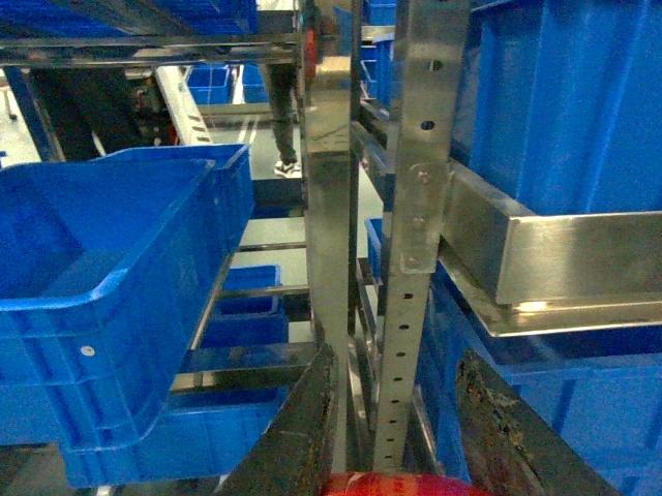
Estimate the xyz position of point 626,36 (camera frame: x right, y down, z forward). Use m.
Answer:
(0.171, -0.131, 0.244)

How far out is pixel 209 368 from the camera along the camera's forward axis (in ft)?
1.574

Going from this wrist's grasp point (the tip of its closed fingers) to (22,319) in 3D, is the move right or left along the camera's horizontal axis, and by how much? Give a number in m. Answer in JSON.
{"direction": "left", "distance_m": 0.235}

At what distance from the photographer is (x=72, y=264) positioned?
678mm

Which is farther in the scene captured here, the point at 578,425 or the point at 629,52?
the point at 578,425

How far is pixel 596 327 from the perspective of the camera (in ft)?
1.085

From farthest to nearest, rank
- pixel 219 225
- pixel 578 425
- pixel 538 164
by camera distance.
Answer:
pixel 219 225
pixel 578 425
pixel 538 164

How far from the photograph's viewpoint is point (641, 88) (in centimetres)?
25.6

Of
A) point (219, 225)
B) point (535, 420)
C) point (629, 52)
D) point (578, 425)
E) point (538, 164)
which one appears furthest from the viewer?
point (219, 225)

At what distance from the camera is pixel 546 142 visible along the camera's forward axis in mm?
285

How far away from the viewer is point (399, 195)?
40.1 cm

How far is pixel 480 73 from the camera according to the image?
1.200ft

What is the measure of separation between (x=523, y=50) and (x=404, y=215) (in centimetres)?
17.2

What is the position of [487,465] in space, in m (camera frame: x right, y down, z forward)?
(0.024, 0.033, 0.065)

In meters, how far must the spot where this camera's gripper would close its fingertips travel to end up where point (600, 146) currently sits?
0.256

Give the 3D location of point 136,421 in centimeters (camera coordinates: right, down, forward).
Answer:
(-17.7, 14.5, 36.4)

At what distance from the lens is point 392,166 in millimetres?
398

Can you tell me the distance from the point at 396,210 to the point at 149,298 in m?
0.249

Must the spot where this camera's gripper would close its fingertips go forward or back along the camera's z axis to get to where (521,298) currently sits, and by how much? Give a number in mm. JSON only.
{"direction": "forward", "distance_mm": 211}

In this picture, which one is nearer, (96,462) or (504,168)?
(504,168)

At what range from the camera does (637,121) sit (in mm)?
266

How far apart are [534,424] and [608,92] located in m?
0.266

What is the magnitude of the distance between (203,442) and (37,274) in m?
0.407

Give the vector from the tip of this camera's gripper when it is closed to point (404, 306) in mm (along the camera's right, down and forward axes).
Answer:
(71, 36, 391)

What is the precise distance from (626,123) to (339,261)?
9.93 inches

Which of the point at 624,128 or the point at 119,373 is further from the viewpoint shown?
the point at 119,373

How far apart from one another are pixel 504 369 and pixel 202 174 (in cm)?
47.2
